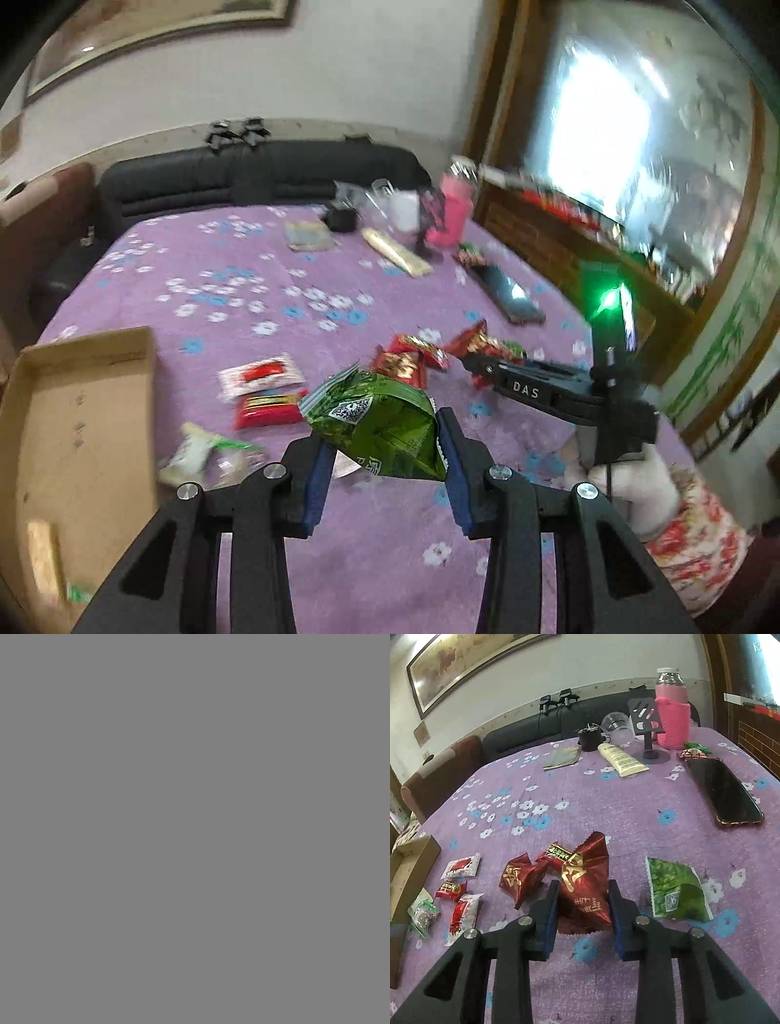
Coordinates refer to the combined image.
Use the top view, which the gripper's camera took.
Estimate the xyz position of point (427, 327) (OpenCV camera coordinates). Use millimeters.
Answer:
(52, -11, 369)

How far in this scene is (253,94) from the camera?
1.07 m

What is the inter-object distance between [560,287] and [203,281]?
3.729 ft

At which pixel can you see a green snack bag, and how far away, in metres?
[381,425], 0.099 metres

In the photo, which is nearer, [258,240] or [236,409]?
[236,409]

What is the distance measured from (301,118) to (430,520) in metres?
1.76

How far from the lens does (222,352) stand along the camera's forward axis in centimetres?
27.5

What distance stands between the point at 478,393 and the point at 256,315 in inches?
10.41

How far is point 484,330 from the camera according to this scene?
28.7 centimetres

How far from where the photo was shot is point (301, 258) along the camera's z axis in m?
0.45

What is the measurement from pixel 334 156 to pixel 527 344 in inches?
54.56

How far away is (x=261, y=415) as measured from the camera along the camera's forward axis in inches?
8.57

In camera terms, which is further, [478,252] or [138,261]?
[478,252]

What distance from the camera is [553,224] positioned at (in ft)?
3.19

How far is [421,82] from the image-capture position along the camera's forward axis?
1295 millimetres

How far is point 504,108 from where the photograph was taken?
1.09 meters

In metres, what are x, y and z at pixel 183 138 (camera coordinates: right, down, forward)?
(-1.071, -1.053, 1.047)

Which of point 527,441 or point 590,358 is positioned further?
point 590,358
